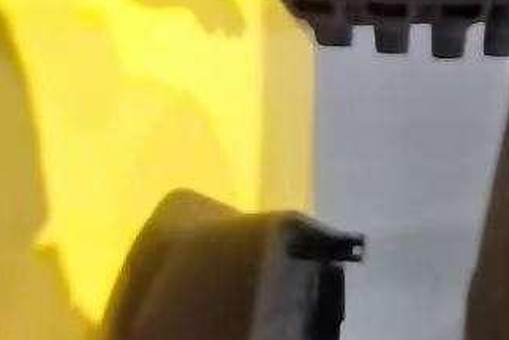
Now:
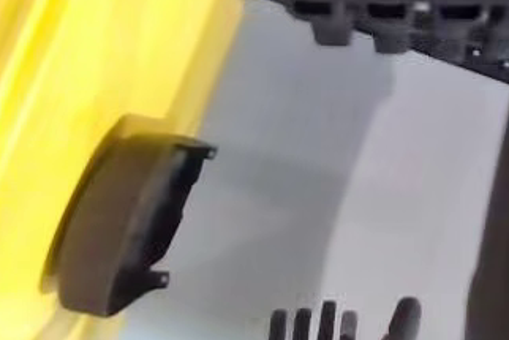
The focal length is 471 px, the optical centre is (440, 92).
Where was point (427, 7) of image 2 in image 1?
on the gripper
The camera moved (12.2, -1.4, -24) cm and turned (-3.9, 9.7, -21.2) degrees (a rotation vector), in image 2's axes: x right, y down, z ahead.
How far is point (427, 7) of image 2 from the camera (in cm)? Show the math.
Match in image 1: it moves with the camera, so can't triangulate
Estimated depth ≈ 7.5 cm
